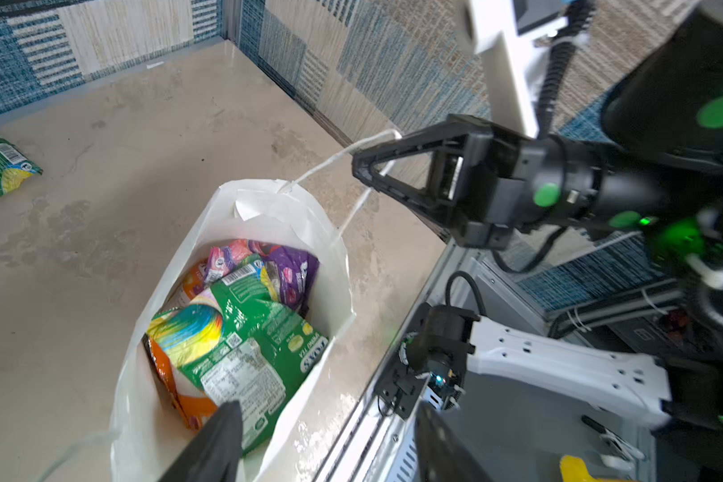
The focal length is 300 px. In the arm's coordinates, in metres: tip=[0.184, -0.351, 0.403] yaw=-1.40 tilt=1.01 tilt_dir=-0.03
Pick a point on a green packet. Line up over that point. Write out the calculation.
Green packet: pixel (263, 357)
Where the gripper would land: (235, 426)
Offset right in the image ~ 0.007 m
Offset up in the image ~ 0.055 m
Image right, in the arm's axes = (cos(yaw), sin(yaw)) = (cos(-1.40), sin(-1.40)) = (0.170, -0.985)
Image up, in the arm's axes = (-sin(yaw), cos(yaw)) = (0.985, 0.170)
Move = offset right * image right + offset up * image up = 0.007 * (0.170, -0.985) + 0.055 * (0.985, 0.170) = (0.055, 0.002) m
New position = tip + move = (0.184, -0.351) + (0.055, 0.002) = (0.239, -0.349) m
Distance to move = sqrt(0.055**2 + 0.002**2) = 0.055 m
Lined up to begin with (within 0.02 m)? 0.055 >= 0.02, so no
